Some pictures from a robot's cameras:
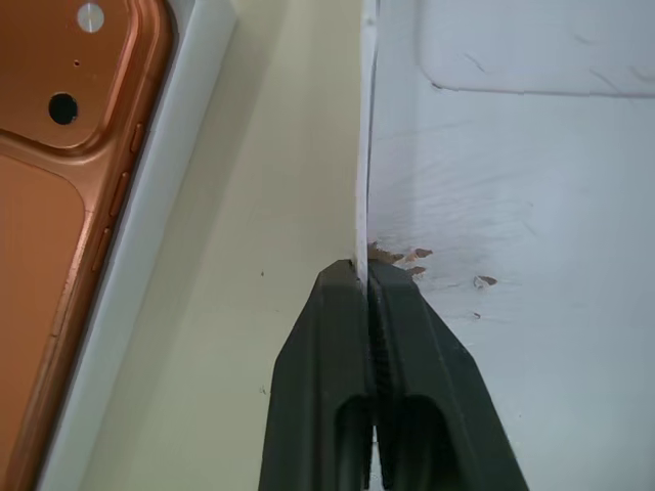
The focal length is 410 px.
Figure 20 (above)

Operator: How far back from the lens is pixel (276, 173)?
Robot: 11.3 cm
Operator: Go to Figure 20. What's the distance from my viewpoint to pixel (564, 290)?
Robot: 10.6 cm
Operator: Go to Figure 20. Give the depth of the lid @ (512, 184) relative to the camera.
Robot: 10.4 cm
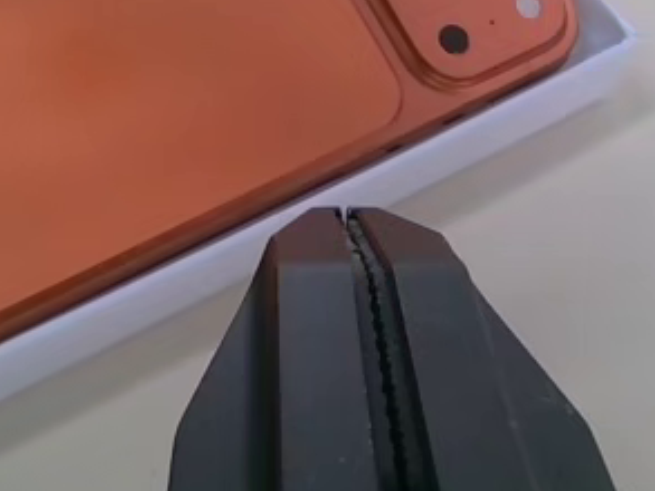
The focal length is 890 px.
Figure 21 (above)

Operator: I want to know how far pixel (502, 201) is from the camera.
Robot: 20.0 cm
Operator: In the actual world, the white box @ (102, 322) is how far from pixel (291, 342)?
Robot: 9.4 cm
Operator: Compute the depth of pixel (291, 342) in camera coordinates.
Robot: 7.0 cm
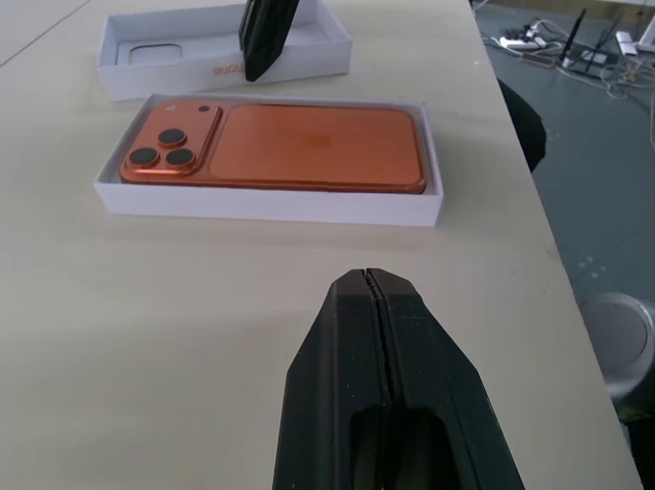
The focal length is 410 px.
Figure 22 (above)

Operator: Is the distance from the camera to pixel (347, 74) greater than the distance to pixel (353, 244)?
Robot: Yes
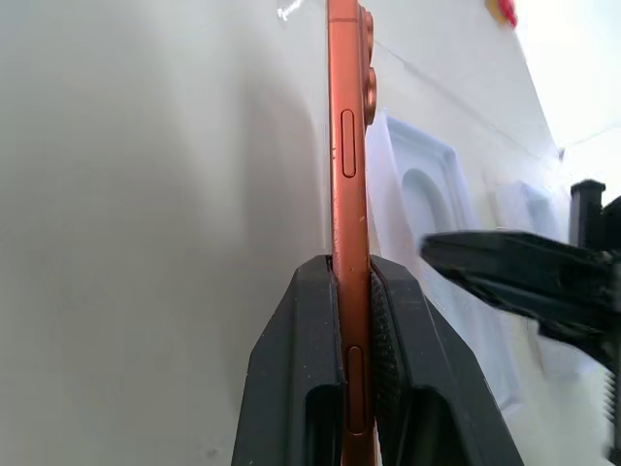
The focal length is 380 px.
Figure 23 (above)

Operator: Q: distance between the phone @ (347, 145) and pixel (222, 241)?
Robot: 7.2 cm
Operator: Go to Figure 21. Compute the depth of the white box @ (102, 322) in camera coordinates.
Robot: 15.6 cm
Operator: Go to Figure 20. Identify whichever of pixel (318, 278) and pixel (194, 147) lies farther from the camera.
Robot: Pixel (194, 147)
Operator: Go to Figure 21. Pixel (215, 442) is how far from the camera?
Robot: 6.6 cm
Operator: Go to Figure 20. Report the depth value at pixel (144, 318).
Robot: 11.7 cm
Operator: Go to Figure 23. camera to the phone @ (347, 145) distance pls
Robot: 9.1 cm
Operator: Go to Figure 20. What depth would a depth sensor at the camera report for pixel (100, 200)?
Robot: 9.3 cm
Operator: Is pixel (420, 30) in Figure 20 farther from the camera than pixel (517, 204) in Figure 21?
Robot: No
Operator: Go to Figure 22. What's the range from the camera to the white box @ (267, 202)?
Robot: 20.3 cm
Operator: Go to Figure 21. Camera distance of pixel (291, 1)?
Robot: 17.4 cm
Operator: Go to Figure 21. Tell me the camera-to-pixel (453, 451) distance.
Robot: 6.3 cm
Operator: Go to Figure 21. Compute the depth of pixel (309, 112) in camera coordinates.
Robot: 16.8 cm
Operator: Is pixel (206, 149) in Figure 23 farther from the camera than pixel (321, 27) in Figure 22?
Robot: No
